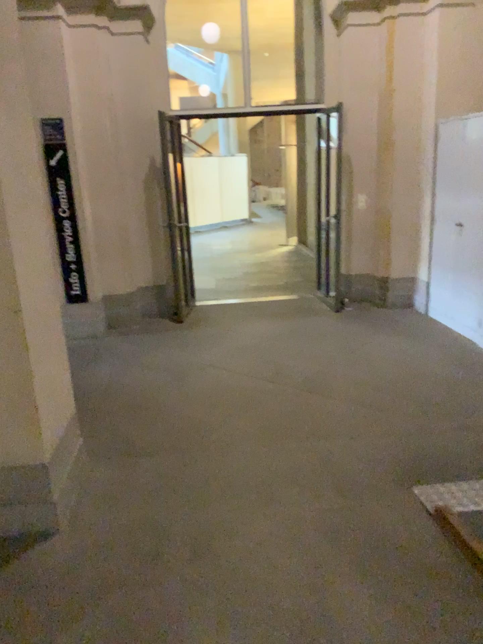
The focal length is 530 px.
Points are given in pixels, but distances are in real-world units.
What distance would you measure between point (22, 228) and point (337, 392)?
94.8 inches

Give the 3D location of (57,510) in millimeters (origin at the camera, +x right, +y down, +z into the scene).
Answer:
(-830, 890, 2416)

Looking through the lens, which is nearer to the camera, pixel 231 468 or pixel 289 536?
pixel 289 536

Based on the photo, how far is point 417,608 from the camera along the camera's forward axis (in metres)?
1.90

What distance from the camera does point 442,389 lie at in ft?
12.2

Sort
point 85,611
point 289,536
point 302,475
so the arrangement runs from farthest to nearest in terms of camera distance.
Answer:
point 302,475, point 289,536, point 85,611

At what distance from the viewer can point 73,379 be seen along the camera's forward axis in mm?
4230

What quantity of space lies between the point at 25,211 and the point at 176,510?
153cm

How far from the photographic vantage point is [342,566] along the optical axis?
213cm

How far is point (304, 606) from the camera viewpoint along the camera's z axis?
6.40ft

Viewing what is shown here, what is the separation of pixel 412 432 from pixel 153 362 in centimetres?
228

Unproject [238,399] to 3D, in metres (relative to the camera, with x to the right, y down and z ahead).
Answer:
(-0.01, 0.60, 3.73)

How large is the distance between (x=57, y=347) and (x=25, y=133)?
0.99 meters

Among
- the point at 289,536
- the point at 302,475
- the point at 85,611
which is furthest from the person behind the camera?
the point at 302,475

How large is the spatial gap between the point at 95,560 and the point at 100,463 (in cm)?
80

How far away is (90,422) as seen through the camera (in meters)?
3.49

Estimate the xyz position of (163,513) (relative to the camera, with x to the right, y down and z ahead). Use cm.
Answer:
(-36, 94, 252)

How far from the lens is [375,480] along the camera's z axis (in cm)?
270

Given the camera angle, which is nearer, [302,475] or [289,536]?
[289,536]

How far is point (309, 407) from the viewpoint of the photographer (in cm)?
356

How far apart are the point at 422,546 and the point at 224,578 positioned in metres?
0.84

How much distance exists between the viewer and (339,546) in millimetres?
2246
